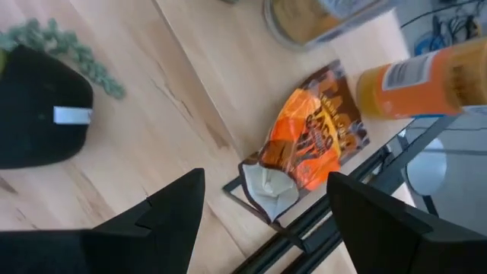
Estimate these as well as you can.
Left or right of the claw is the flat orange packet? right
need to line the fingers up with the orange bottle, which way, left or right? right
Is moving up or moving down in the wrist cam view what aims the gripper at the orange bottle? up
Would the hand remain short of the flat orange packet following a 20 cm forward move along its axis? no
